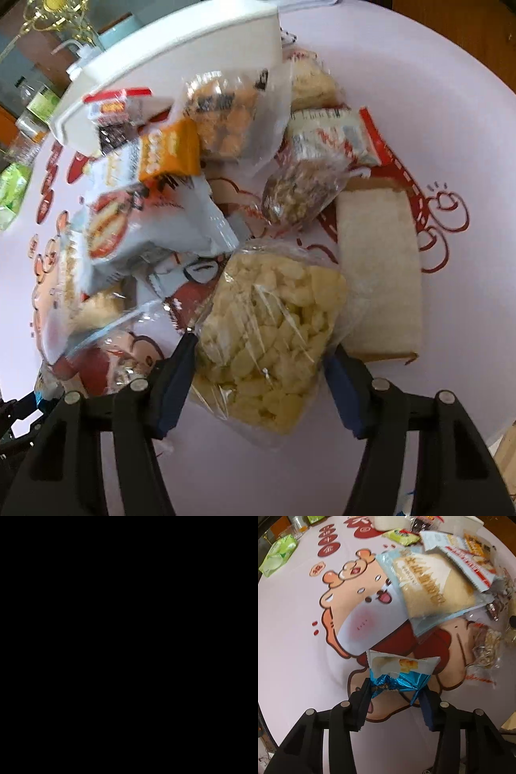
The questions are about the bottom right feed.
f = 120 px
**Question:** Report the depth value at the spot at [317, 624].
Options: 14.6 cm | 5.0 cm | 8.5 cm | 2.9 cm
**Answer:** 14.6 cm

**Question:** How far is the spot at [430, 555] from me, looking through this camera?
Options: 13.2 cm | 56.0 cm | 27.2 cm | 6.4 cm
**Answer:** 13.2 cm

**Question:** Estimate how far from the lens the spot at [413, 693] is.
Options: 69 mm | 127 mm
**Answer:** 127 mm

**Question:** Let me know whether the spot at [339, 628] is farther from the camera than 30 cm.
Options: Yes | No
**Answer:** No

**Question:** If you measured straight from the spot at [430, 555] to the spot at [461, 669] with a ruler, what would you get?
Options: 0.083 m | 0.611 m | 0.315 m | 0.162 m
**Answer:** 0.162 m

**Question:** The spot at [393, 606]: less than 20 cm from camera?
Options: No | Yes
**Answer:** Yes

